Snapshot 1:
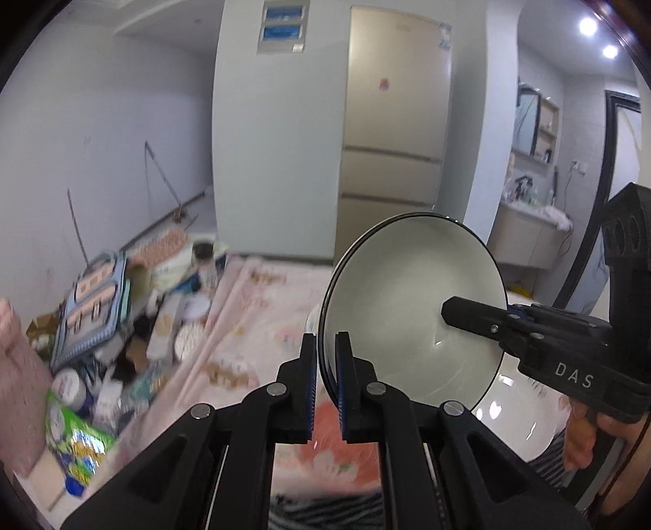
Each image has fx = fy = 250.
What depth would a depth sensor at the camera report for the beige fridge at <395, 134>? ~104.5 centimeters.
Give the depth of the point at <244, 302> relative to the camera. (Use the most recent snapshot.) ~43.2 centimeters.
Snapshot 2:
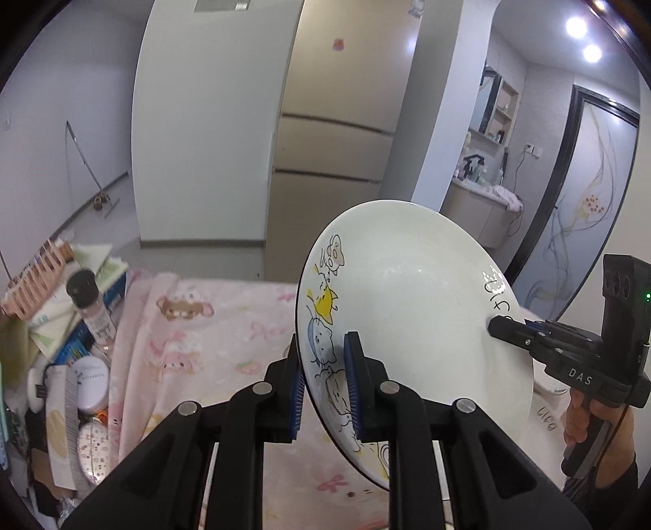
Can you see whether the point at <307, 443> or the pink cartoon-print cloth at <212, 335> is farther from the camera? The pink cartoon-print cloth at <212, 335>.
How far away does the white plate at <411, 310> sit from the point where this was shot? ~16.5 centimeters.
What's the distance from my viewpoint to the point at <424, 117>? ~111.6 centimeters.
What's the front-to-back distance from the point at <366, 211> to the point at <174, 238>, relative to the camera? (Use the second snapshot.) ~142.5 centimeters.
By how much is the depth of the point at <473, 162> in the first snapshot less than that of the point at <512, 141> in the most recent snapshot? 36.2 centimeters.
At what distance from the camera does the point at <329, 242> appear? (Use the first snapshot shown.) ~196.8 centimeters.
